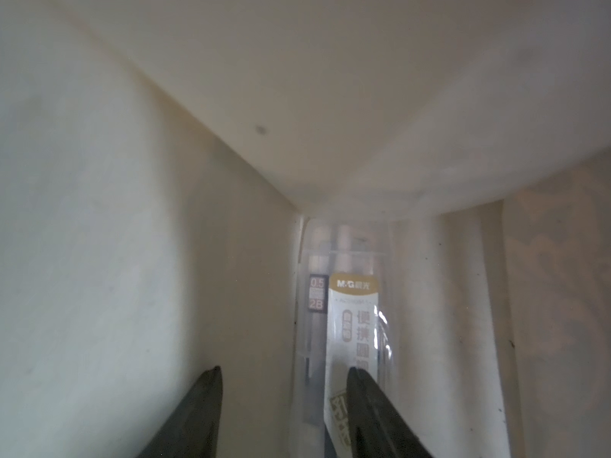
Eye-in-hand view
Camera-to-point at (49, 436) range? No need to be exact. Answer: 53 millimetres
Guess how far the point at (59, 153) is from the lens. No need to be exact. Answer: 52 millimetres
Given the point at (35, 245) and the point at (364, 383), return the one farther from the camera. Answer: the point at (364, 383)
